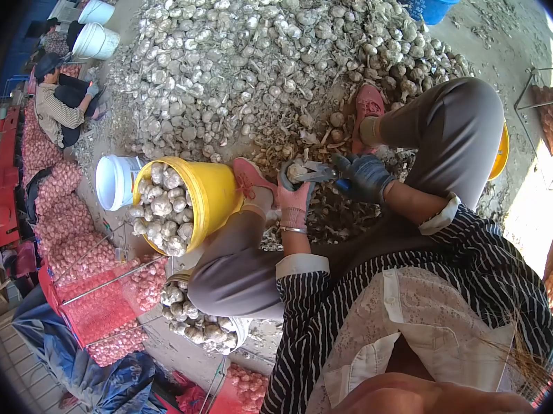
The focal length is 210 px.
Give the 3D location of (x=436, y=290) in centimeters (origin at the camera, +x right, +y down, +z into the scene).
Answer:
(20.1, 10.8, 19.7)

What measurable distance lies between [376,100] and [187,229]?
68.6 cm

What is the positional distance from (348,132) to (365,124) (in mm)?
87

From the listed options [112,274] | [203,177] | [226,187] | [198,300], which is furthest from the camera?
[112,274]

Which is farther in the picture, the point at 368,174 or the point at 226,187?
the point at 226,187

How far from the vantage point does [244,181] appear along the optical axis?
0.719 meters

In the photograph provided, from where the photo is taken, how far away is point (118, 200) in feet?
2.454

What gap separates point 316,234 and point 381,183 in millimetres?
394

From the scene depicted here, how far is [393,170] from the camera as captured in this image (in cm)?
62.9

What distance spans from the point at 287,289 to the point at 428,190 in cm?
35.4

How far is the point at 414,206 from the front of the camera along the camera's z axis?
1.109 feet

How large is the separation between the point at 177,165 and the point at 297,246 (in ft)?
1.227

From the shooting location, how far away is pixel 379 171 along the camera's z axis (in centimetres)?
39.8

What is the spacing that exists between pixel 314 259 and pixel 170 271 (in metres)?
0.933

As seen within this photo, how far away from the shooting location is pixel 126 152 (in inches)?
38.73

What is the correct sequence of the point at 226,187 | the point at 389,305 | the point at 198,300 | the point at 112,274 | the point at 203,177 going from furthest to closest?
1. the point at 112,274
2. the point at 226,187
3. the point at 203,177
4. the point at 198,300
5. the point at 389,305

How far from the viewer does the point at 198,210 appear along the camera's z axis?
525 mm

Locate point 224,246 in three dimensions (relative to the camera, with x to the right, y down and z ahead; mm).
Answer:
(-128, 99, 510)

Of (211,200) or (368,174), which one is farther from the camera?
(211,200)

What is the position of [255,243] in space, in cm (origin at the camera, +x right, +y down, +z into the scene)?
(-5.9, 10.3, 58.8)

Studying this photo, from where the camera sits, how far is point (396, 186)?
0.368 metres

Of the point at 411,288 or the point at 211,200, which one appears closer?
the point at 411,288

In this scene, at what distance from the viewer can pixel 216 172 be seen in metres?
0.672
